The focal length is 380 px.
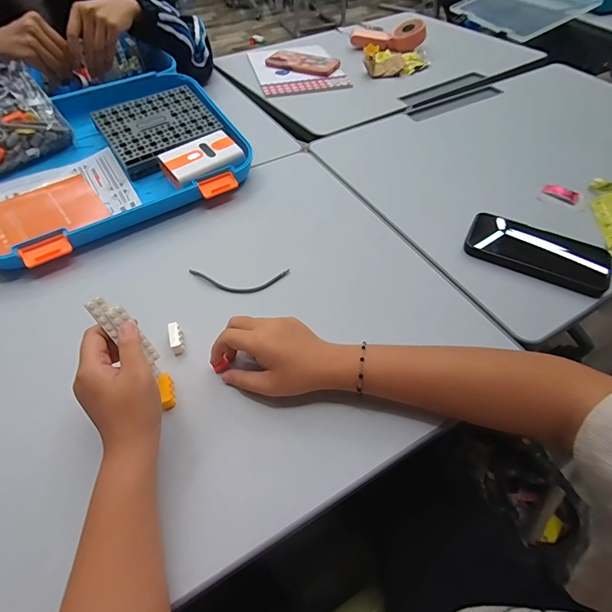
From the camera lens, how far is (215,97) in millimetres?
805

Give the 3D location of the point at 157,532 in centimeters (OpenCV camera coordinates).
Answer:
(-11.6, 17.8, 29.4)

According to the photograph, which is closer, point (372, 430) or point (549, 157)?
point (372, 430)

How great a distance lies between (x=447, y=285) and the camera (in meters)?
0.475

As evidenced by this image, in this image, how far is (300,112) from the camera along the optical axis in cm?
74.1

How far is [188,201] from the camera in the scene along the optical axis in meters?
0.542

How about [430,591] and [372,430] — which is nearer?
[372,430]

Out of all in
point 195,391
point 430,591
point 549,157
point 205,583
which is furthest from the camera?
point 549,157

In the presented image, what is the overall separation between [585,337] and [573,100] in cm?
60.8

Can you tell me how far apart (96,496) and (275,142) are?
2.038ft

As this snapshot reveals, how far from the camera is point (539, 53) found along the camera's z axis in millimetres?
861

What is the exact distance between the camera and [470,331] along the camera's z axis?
46.0 cm

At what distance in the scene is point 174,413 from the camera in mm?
367

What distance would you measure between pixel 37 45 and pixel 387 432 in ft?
2.469

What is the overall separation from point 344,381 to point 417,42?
0.932 meters

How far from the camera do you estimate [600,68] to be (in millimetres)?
1133

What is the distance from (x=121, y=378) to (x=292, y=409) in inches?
6.37

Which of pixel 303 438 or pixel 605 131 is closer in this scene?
pixel 303 438

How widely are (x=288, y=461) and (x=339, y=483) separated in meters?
0.053

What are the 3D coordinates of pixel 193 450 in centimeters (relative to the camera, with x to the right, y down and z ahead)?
(-10.3, 13.2, 34.4)

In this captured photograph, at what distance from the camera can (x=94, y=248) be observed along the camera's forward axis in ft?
1.650

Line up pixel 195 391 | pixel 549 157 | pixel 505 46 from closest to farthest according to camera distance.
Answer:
pixel 195 391, pixel 505 46, pixel 549 157

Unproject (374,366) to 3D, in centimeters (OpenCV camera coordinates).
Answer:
(6.4, 5.6, 35.0)
